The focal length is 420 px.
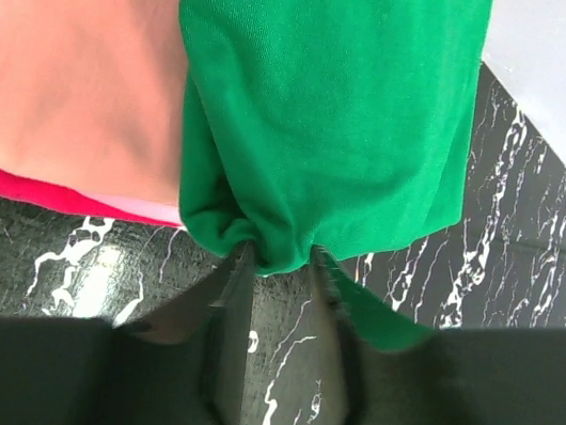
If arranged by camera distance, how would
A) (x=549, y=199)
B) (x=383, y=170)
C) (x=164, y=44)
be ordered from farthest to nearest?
(x=549, y=199) → (x=383, y=170) → (x=164, y=44)

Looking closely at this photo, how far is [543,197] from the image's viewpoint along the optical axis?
1.820 ft

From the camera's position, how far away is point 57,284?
22.7 cm

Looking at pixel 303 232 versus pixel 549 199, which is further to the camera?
pixel 549 199

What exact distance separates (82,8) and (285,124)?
0.078 meters

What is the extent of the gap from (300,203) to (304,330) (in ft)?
0.653

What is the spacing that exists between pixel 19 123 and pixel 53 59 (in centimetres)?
2.4

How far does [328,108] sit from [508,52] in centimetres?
34.3

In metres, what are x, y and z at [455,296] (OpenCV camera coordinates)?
(0.192, 0.093, 0.461)

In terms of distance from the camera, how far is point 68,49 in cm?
13.6

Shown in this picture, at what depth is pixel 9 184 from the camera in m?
0.160

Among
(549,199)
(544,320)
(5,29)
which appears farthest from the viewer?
(544,320)

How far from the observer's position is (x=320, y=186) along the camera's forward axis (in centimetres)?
16.8

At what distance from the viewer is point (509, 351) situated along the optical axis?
0.107 feet

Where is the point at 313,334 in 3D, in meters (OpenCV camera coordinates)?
(0.025, 0.100, 0.344)

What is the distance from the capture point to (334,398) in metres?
0.088

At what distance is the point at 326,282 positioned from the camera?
0.107 meters

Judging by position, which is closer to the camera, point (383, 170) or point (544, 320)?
point (383, 170)

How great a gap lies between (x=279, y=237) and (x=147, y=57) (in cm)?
8.1

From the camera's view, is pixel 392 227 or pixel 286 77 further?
pixel 392 227

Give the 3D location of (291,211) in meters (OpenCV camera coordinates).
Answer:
(0.003, 0.000, 0.162)

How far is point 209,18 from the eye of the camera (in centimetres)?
13.1
